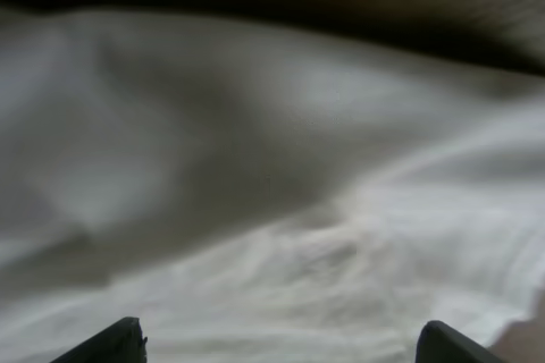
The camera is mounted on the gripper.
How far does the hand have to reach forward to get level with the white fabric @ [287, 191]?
It's 1.8 in.
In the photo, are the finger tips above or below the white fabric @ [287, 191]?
In the photo, the finger tips are below the white fabric @ [287, 191].
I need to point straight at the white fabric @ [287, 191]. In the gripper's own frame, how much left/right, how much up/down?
It's 0.1 in to the right and 0.9 in up in the gripper's frame.
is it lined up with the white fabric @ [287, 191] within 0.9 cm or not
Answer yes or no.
No
